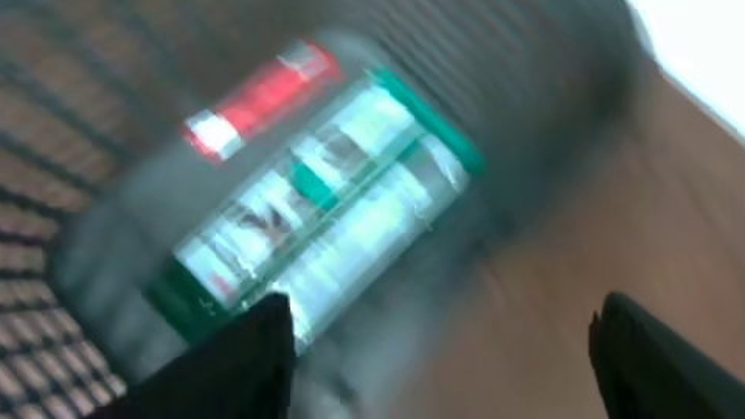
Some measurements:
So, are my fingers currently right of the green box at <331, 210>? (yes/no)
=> yes
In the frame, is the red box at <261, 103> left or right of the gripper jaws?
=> left
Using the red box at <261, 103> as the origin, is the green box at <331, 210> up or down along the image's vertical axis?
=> down
